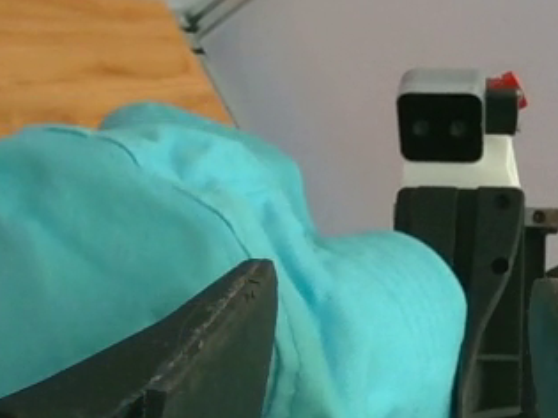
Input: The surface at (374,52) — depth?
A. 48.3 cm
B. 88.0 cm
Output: B.
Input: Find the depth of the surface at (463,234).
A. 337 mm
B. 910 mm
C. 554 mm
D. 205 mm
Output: A.
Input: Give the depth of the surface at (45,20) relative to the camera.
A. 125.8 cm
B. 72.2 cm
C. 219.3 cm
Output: B.
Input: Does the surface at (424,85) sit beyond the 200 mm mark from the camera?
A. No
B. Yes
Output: B.
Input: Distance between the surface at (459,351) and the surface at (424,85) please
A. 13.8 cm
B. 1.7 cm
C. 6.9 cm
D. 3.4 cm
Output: A.
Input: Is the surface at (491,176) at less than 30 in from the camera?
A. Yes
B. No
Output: A.
